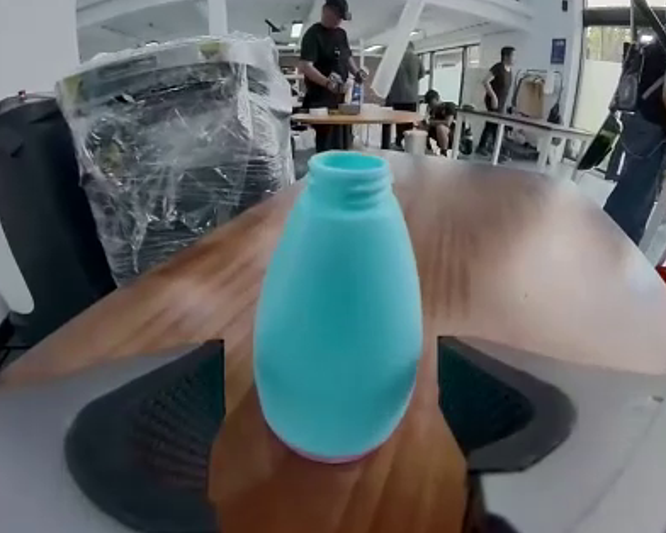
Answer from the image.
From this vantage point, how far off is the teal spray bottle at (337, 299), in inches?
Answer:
Roughly 2.8 in
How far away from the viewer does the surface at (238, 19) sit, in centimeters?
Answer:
Roughly 266.8 cm
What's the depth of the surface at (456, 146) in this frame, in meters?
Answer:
Roughly 2.467 m
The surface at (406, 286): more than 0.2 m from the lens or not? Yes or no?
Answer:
No
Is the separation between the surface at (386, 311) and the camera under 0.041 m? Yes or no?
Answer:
No
